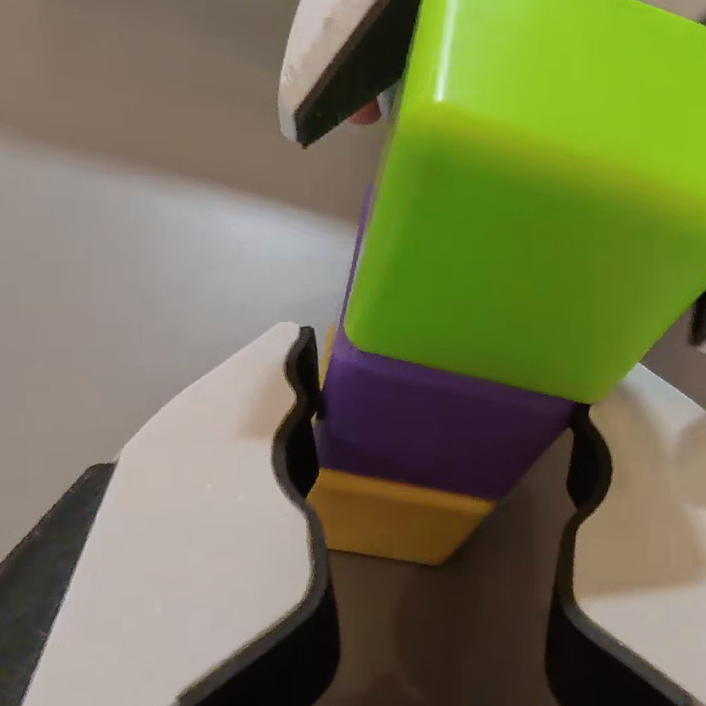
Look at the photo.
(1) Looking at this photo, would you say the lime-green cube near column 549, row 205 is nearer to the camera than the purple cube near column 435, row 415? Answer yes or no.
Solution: Yes
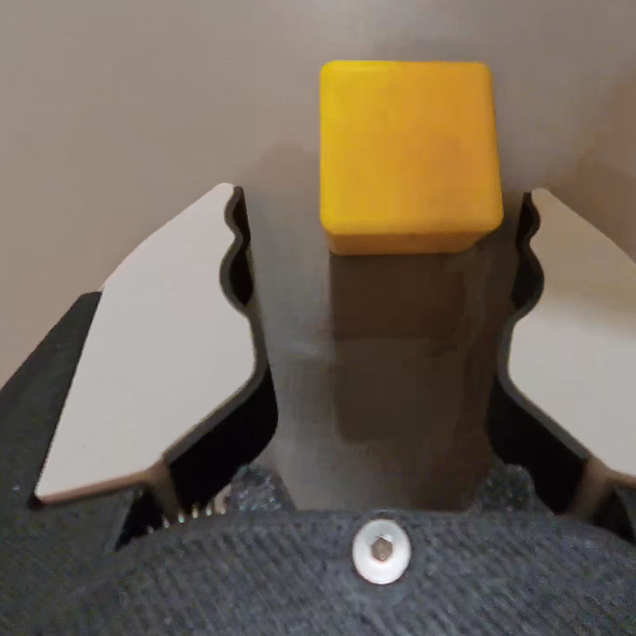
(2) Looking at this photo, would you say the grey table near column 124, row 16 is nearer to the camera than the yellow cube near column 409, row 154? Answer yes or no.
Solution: No
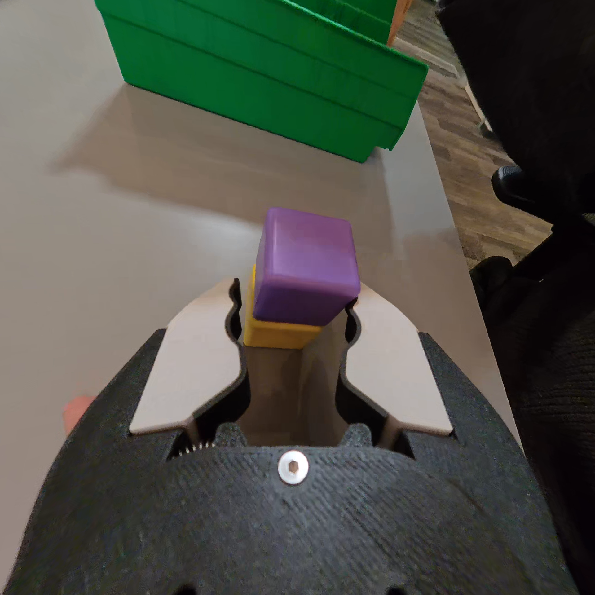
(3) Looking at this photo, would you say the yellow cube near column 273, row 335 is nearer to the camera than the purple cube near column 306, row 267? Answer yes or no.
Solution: No
